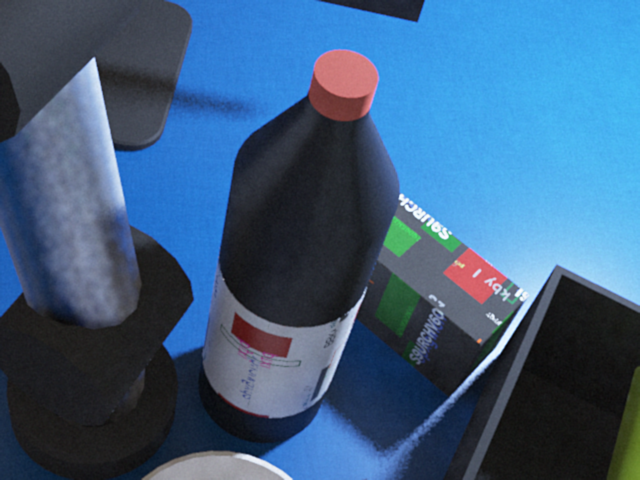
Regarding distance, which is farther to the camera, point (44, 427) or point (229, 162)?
point (229, 162)

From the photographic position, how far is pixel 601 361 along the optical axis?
0.722 m

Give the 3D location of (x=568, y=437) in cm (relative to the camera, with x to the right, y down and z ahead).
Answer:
(17.7, 14.1, 74.2)

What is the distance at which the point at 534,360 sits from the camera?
75.5 cm

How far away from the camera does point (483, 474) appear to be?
0.714 meters

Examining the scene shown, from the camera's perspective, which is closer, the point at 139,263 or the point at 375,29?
the point at 139,263

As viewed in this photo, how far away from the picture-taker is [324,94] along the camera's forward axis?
47.3 centimetres

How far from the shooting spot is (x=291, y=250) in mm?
520

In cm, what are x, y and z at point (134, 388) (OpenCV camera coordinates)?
(-11.4, 9.1, 64.1)

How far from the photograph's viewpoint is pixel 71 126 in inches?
18.03

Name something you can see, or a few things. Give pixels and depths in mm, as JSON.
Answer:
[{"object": "box", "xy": [437, 299], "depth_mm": 701}]

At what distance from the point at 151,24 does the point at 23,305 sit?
39.7cm

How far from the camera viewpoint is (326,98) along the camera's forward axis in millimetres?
474

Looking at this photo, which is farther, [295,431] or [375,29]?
[375,29]

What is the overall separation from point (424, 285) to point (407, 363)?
79mm

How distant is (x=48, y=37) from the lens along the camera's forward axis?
403mm

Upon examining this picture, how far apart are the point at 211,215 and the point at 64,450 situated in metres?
0.233

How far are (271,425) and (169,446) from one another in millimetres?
70
